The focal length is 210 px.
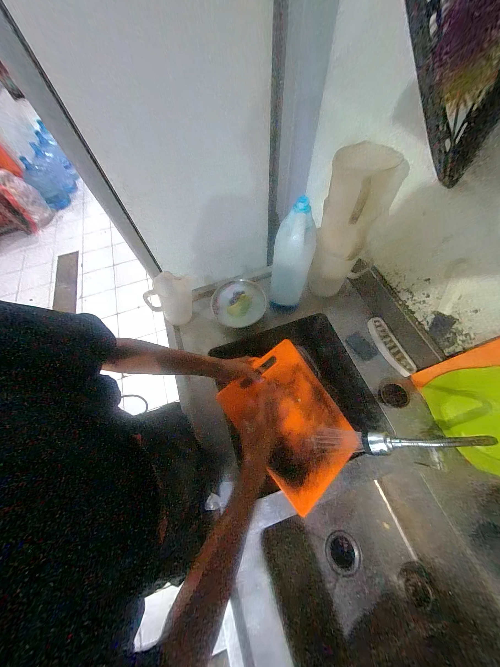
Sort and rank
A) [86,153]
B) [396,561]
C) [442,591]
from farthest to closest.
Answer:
[396,561] → [442,591] → [86,153]

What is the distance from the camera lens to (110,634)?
280mm

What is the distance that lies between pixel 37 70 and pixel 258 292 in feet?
2.26

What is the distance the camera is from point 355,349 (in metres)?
0.75

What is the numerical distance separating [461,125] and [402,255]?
289 mm

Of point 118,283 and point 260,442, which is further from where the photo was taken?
point 118,283

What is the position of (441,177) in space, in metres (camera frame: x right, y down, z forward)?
(0.430, -0.350, 0.476)

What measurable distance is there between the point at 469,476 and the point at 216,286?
0.97 m

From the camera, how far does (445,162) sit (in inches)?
17.97

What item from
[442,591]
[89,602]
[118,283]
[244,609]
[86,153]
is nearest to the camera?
[89,602]

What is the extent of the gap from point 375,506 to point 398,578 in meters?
0.18

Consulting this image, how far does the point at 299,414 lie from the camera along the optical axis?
551 mm

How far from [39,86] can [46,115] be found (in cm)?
6.7

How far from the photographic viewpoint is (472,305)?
1.641ft

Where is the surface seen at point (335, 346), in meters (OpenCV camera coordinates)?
(0.306, 0.046, 0.759)

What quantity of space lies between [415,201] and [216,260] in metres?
0.75

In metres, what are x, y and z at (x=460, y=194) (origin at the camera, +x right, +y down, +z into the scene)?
(0.456, -0.302, 0.461)

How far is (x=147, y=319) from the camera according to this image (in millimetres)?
2050

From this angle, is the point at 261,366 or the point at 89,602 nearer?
the point at 89,602

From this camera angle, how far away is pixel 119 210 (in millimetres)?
723

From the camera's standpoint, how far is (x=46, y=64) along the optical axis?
1.346 feet

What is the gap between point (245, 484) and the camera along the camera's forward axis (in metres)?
0.47
